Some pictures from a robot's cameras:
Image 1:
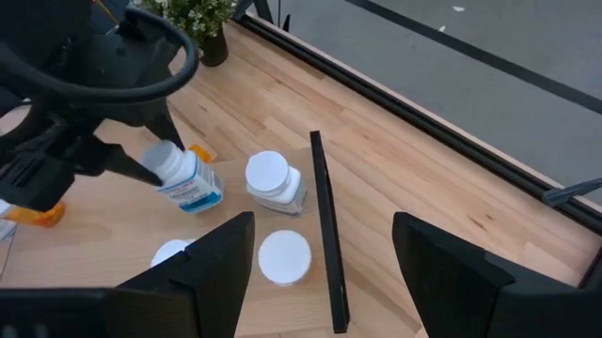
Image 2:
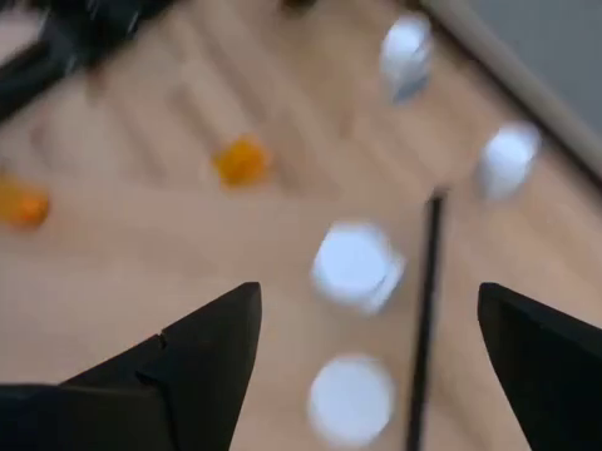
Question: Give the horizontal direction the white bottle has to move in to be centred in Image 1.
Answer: right

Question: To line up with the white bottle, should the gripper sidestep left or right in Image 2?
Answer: right

